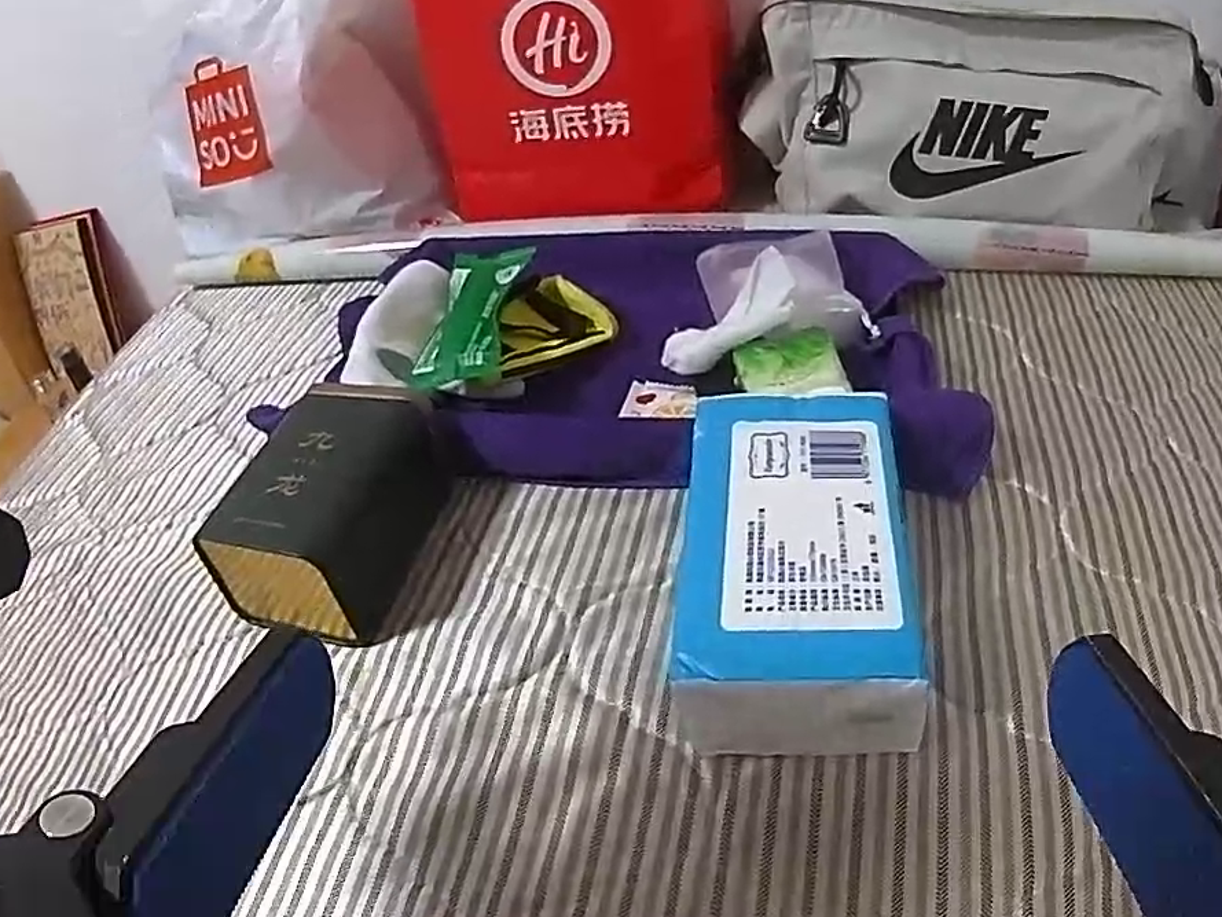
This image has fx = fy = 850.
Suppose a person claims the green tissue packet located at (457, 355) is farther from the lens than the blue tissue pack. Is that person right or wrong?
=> right
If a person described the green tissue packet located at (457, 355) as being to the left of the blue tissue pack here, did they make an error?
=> no
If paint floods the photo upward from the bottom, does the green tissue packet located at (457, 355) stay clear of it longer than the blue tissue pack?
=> yes
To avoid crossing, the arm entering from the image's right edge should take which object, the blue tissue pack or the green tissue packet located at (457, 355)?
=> the blue tissue pack
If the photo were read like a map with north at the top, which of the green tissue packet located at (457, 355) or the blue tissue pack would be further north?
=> the green tissue packet
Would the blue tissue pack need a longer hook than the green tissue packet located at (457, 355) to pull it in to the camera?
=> no
